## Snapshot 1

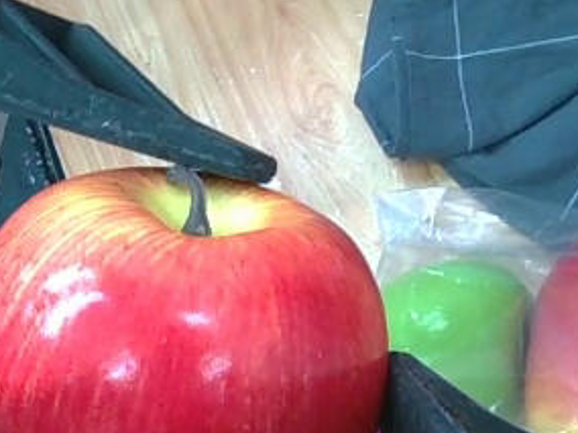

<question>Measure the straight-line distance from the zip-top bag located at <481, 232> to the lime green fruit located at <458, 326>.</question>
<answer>Approx. 66 millimetres</answer>
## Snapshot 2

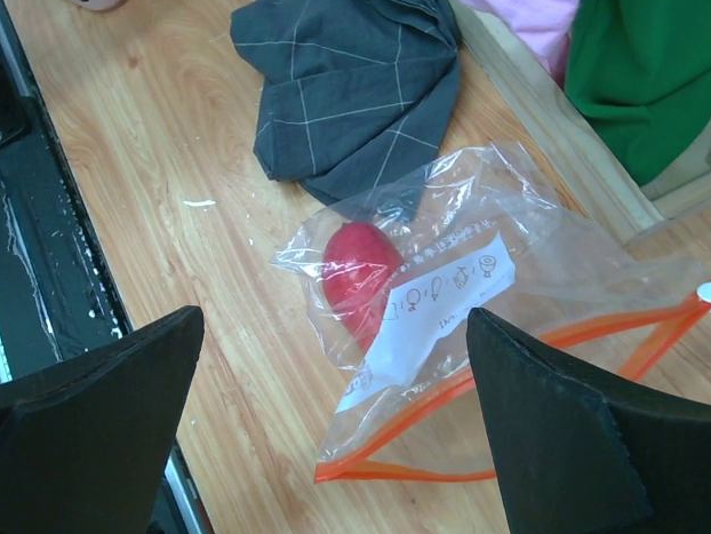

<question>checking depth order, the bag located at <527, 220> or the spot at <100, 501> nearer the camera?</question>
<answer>The spot at <100, 501></answer>
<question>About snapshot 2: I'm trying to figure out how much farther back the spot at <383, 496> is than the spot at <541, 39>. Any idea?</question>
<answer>Approx. 156 millimetres</answer>
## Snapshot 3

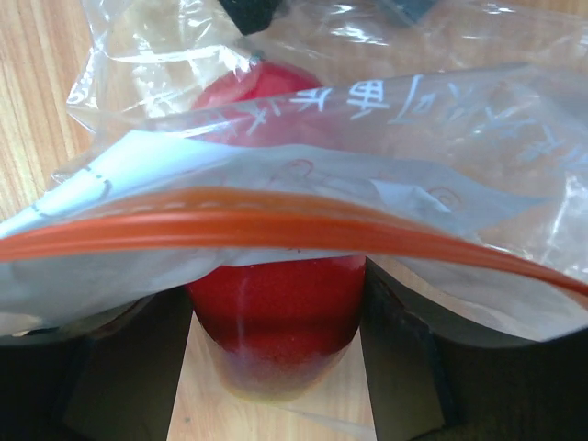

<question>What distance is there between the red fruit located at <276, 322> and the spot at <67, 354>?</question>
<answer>Approx. 58 millimetres</answer>
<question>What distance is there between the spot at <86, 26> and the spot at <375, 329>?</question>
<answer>Approx. 164 millimetres</answer>
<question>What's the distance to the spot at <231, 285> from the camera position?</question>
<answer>Approx. 105 millimetres</answer>
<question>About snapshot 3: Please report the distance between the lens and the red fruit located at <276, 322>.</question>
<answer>Approx. 107 millimetres</answer>
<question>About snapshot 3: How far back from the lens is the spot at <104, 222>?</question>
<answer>Approx. 71 millimetres</answer>
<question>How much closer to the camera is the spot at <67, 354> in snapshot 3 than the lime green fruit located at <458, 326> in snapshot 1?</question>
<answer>268 millimetres</answer>
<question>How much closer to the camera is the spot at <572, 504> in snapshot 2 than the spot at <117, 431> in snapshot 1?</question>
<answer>27 millimetres</answer>
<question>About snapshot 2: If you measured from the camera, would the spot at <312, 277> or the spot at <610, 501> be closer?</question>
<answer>The spot at <610, 501></answer>
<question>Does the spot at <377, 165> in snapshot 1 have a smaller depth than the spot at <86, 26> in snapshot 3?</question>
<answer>No</answer>
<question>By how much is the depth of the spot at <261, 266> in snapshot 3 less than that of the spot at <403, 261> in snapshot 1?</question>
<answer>266 millimetres</answer>
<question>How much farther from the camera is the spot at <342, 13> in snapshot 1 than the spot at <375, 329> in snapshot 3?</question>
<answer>369 millimetres</answer>
